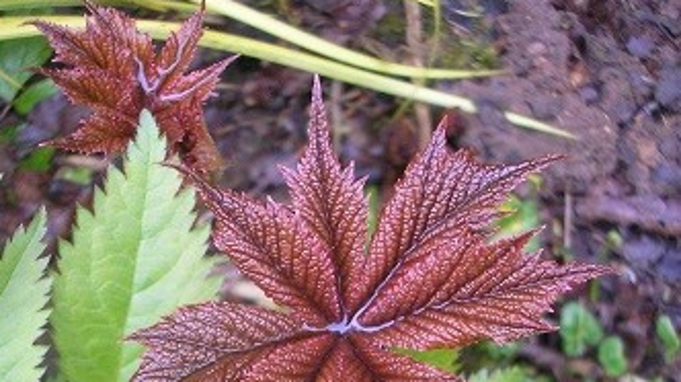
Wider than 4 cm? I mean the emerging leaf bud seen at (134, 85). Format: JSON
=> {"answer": true}
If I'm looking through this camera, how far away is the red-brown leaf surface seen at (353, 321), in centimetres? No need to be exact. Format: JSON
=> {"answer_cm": 45}
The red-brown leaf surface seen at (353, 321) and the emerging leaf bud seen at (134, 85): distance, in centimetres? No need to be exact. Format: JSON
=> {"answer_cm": 11}
